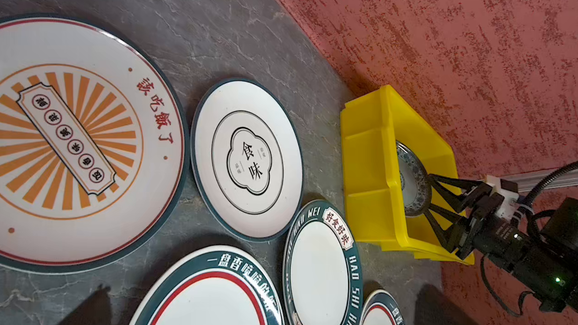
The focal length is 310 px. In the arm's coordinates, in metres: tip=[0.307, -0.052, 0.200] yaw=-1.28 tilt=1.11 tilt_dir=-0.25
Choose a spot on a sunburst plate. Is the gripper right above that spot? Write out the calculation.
Sunburst plate: pixel (44, 142)
Going straight down, the gripper lands at: (60, 289)
Error right in the image: about -0.033 m
Error up in the image: about 0.091 m
Image right, in the arm's axes = (cos(yaw), sin(yaw)) = (cos(-1.28), sin(-1.28)) = (0.287, -0.958)
Image up, in the arm's axes = (-sin(yaw), cos(yaw)) = (0.958, 0.287)
Move = error right * image right + error up * image up = -0.033 * (0.287, -0.958) + 0.091 * (0.958, 0.287) = (0.078, 0.058) m
New position = tip + move = (0.307, -0.052) + (0.078, 0.058) = (0.385, 0.006) m
Length of the move = sqrt(0.078^2 + 0.058^2) = 0.097 m
Lined up (within 0.02 m)? 0.097 >= 0.02, so no
